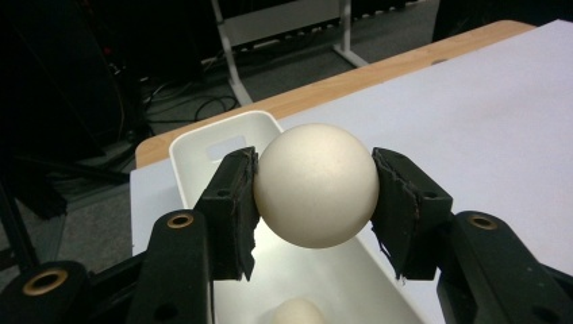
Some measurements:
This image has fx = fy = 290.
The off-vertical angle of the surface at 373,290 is 1 degree.
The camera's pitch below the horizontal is 43 degrees.
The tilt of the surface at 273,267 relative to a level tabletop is 2 degrees.
